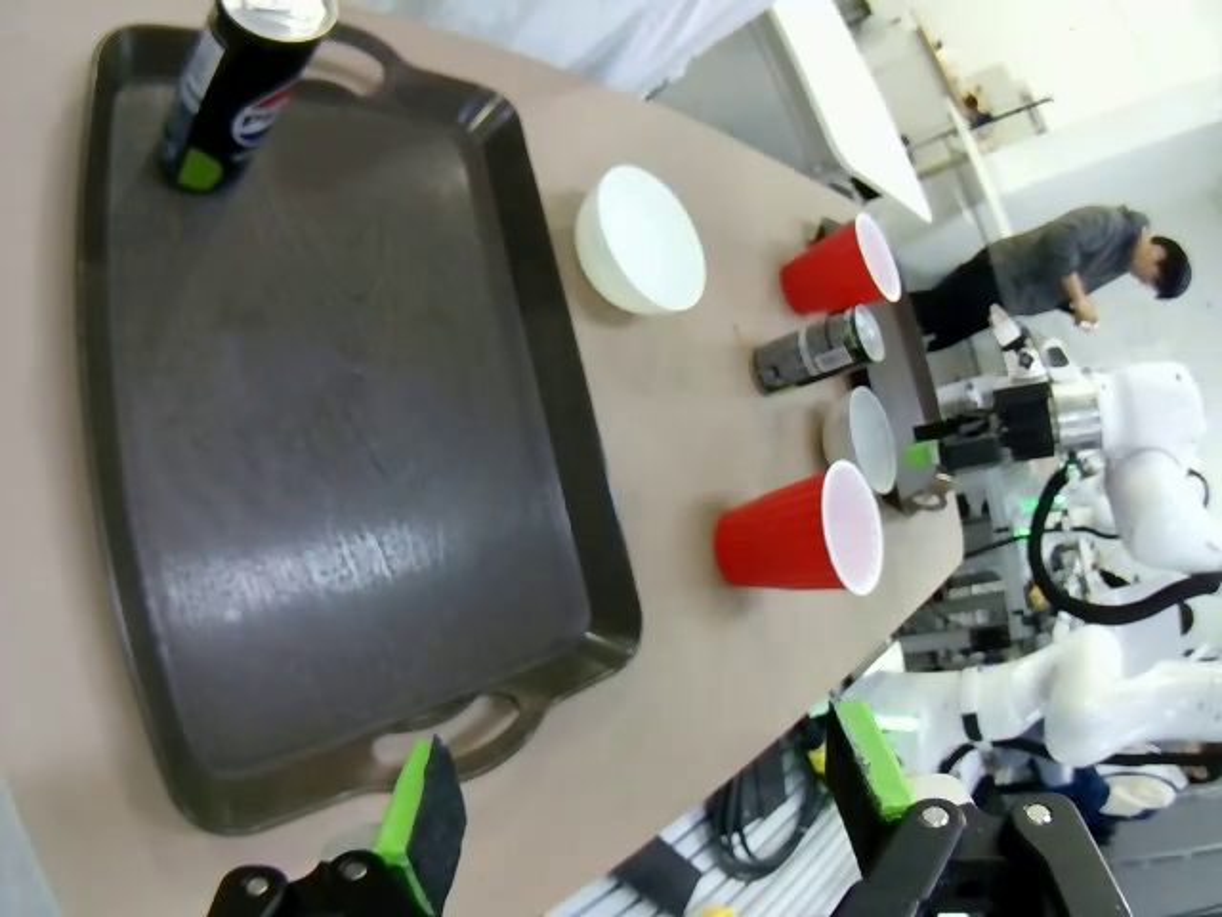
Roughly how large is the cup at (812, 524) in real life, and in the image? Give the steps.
Physical span ≈ 12.4 cm
Edges: (722, 517), (881, 530)
Span in the image = √((881 − 722)² + (530 − 517)²) = 160 px
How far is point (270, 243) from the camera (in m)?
0.318
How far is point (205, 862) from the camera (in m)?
0.242
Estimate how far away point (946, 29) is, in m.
2.289
